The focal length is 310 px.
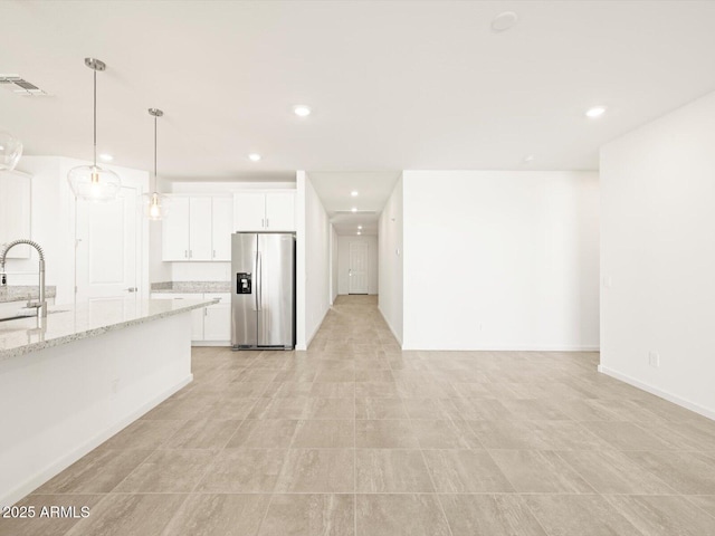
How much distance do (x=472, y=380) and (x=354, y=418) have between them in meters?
1.63

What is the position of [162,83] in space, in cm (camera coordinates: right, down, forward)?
(-156, -148, 252)

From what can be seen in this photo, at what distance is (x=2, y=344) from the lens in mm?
1438

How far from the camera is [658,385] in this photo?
318 cm

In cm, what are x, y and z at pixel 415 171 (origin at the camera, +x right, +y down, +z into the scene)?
(90, -152, 494)

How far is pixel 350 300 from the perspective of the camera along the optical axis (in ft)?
38.5

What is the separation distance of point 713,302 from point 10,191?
7.66 metres

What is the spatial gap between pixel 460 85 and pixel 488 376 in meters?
3.09

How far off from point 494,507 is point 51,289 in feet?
18.2

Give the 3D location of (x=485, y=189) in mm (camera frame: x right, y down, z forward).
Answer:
(2013, -1240, 4957)

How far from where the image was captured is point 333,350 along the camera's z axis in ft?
16.3

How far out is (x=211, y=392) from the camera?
323 cm

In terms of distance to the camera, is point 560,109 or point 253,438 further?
point 560,109

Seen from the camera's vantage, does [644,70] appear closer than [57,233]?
Yes

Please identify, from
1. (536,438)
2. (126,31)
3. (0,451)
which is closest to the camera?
(0,451)

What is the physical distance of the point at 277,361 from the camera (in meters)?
4.36

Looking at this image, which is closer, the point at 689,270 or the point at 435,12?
the point at 435,12

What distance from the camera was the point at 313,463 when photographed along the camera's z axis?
2.04 metres

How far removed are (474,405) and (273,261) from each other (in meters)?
3.38

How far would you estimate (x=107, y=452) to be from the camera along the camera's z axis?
2152 millimetres

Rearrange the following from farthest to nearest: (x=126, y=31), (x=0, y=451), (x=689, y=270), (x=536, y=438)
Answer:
(x=689, y=270) > (x=536, y=438) > (x=126, y=31) > (x=0, y=451)

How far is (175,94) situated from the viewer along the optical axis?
2.68 m

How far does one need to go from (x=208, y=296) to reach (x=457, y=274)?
3.99 metres
